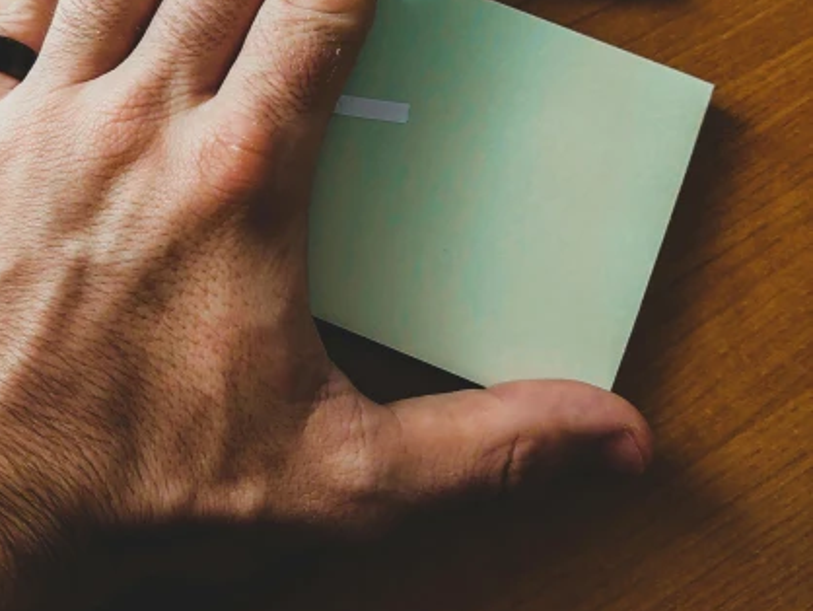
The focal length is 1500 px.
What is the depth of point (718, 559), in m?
0.313
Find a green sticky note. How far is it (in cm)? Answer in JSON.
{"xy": [496, 187], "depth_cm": 32.0}
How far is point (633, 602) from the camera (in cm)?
31.3
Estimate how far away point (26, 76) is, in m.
0.336
